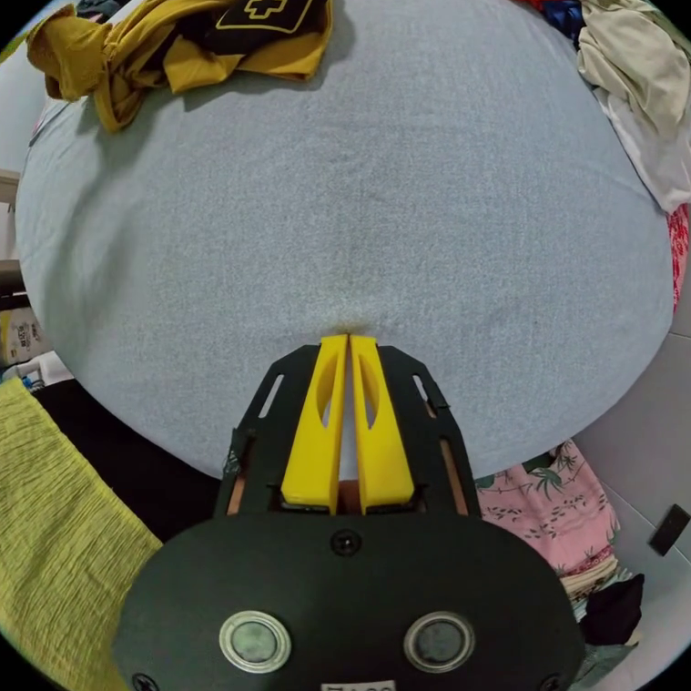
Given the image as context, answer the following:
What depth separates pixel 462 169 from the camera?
0.160m

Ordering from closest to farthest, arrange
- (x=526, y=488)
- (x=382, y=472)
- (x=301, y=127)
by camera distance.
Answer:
(x=382, y=472) → (x=301, y=127) → (x=526, y=488)

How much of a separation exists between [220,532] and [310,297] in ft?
0.512

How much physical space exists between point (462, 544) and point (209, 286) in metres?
0.209

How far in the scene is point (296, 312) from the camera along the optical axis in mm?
182

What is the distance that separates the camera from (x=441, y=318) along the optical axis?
0.182m

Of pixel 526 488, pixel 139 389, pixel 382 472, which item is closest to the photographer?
pixel 382 472

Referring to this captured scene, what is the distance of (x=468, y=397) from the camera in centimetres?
19.4

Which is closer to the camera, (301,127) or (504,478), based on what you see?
(301,127)

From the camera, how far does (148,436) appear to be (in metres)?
0.206

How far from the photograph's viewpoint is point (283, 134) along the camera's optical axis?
156 mm

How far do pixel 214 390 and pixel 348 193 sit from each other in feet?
0.610

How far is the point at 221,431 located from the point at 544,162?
0.386 metres

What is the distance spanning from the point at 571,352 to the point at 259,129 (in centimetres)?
34.1

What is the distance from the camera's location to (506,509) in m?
0.583

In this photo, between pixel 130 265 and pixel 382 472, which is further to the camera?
pixel 130 265

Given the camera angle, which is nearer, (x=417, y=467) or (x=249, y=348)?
(x=417, y=467)

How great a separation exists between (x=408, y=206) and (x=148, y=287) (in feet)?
0.725

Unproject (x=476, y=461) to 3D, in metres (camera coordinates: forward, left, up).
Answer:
(0.205, -0.123, -0.109)

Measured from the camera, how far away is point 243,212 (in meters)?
0.168

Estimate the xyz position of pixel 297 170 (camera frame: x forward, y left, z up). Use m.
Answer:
(0.162, 0.037, 0.130)

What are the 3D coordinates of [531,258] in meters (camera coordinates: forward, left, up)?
(0.172, -0.156, 0.074)

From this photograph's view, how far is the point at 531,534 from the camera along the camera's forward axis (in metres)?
0.461
